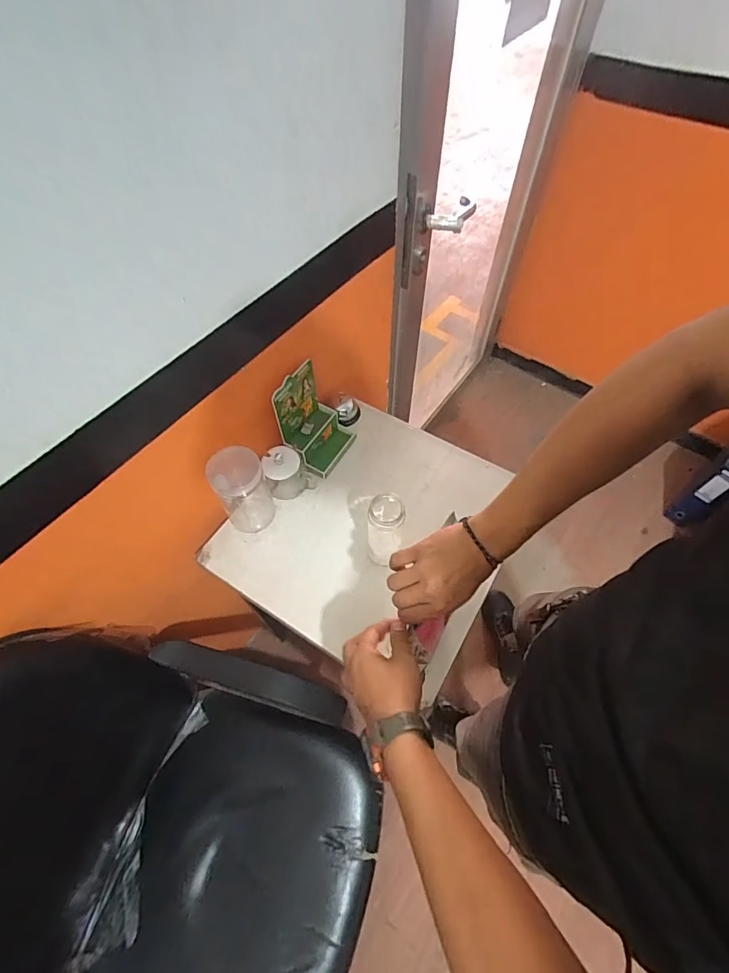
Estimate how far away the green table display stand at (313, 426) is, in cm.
86.9
